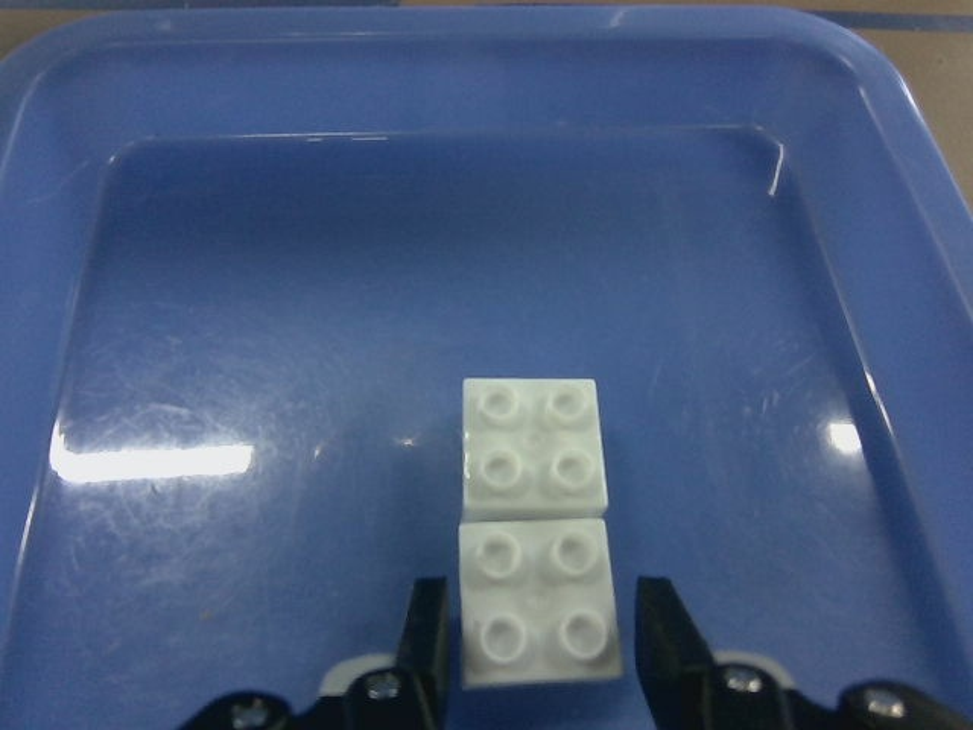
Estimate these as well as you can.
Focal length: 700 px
[request] In the gripper frame, how far must I translate up or down so I'm aligned with the blue tray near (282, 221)?
a) down: 9.7 cm
b) up: 9.7 cm
[reply] b) up: 9.7 cm
[request] Give the horizontal offset in the image from the fingertips to the blue tray.
a) right: 7.5 cm
b) left: 7.5 cm
[reply] b) left: 7.5 cm
[request] fingertips to the blue tray, forward component along the gripper's axis only?
a) 3.6 cm
b) 1.2 cm
c) 6.1 cm
d) 2.1 cm
[reply] c) 6.1 cm
